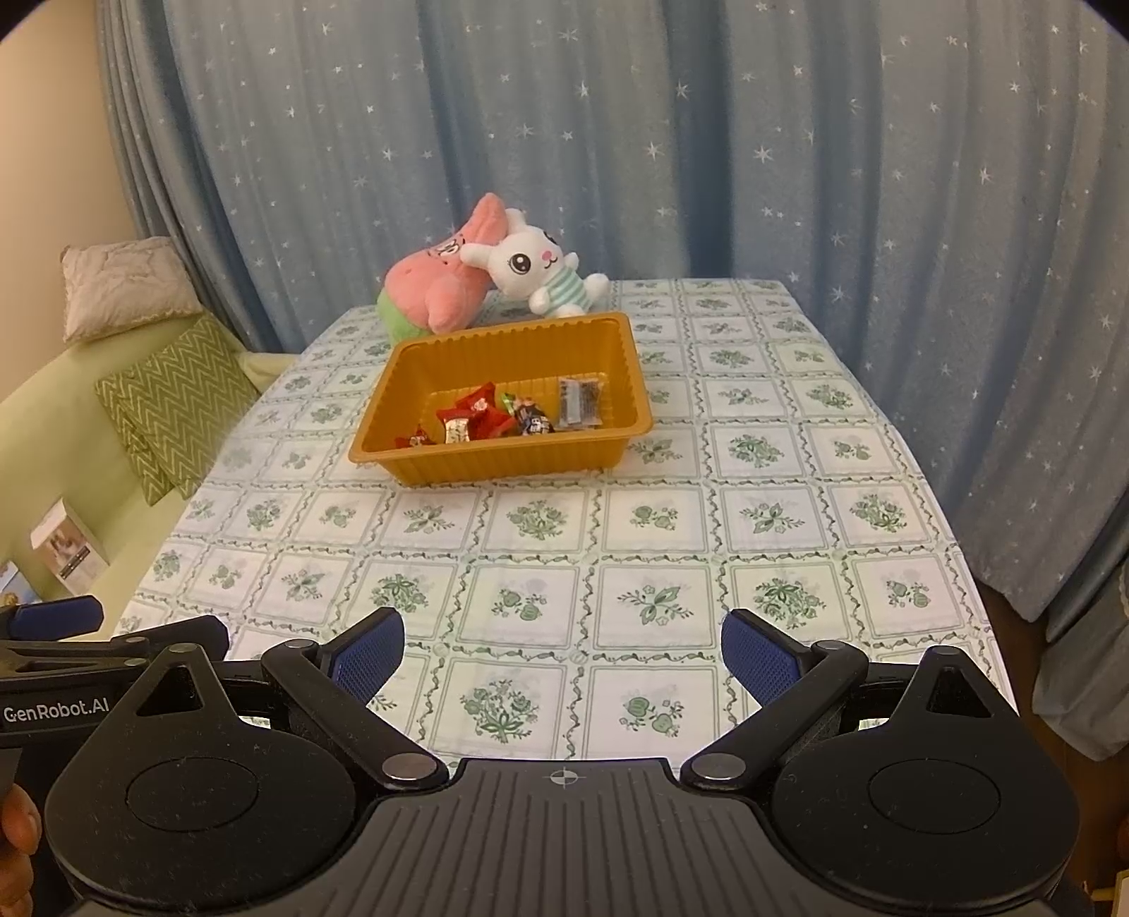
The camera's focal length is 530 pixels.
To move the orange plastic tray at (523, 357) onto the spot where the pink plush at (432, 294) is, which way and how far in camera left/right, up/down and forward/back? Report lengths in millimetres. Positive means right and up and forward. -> -121, +99, +37
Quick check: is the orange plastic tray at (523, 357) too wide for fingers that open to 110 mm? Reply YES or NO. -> YES
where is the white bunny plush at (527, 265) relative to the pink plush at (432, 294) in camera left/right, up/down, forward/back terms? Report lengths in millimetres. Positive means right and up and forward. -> +121, +42, +15
